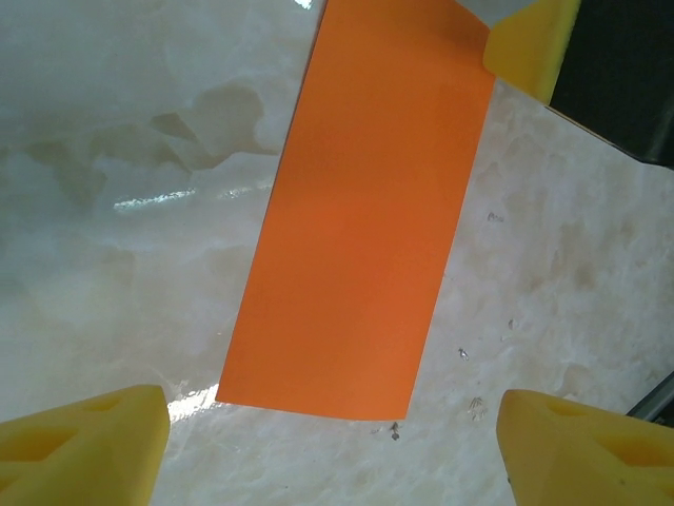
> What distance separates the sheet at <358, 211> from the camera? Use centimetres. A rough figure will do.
About 18 centimetres.
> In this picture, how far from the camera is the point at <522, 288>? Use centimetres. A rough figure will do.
Somewhere near 26 centimetres.
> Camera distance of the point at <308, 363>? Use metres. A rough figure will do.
0.18 metres from the camera.
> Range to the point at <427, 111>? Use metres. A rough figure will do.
0.20 metres, roughly.
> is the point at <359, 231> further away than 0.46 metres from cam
No
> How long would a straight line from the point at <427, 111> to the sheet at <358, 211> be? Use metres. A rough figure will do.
The distance is about 0.06 metres.
